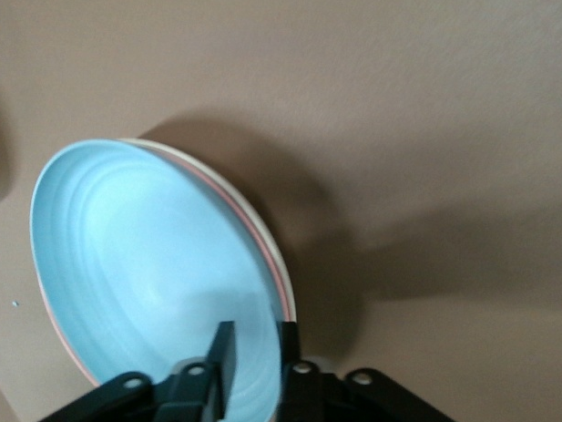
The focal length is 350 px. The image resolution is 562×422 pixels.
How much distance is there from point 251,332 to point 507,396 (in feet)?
0.447

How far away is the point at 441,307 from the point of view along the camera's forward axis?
178mm

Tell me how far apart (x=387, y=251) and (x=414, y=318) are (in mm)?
40

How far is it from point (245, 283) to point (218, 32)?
0.133 meters

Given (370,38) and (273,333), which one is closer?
(370,38)

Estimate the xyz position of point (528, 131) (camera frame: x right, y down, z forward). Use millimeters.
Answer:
(100, -32, 141)

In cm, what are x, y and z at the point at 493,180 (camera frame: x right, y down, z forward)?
(9.2, -1.3, 15.2)

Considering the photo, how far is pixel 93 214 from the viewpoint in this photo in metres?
0.218

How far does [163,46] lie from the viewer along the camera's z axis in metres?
0.196

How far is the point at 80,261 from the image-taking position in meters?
0.232

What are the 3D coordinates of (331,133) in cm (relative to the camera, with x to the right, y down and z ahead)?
(2.5, -3.8, 17.5)

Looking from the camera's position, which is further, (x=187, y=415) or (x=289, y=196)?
(x=289, y=196)

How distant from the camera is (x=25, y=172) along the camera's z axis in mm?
282

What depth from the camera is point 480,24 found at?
0.451ft

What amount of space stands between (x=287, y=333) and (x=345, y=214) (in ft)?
0.228

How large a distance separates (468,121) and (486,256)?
0.062 metres

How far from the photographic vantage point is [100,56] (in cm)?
21.7

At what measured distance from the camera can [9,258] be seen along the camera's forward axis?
0.331 m

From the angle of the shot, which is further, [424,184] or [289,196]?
[289,196]

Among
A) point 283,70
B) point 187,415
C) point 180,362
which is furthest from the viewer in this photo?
point 180,362

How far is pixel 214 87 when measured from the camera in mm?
191

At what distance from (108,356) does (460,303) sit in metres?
0.219

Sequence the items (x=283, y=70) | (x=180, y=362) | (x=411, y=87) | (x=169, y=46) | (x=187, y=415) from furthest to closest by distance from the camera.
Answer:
(x=180, y=362), (x=169, y=46), (x=283, y=70), (x=411, y=87), (x=187, y=415)
